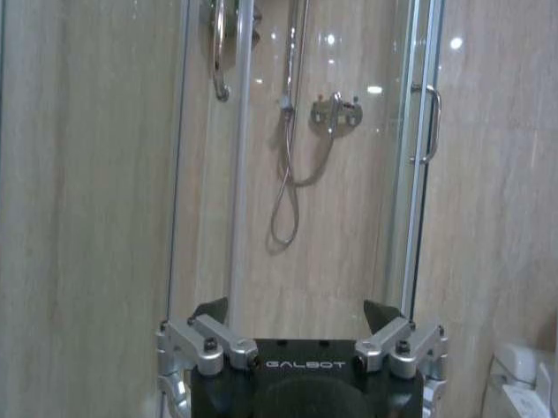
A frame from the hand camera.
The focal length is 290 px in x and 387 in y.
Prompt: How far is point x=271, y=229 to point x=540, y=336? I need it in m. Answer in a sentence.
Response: A string stretched from point x=271, y=229 to point x=540, y=336 would measure 1.10 meters.

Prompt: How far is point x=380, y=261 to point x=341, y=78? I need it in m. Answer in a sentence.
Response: A string stretched from point x=380, y=261 to point x=341, y=78 would measure 0.61 meters.

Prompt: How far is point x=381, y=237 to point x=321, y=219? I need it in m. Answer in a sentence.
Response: A string stretched from point x=381, y=237 to point x=321, y=219 would measure 0.26 meters.

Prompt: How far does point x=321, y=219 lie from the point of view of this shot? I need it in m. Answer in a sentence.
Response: The estimated depth of point x=321, y=219 from the camera is 1.25 meters.

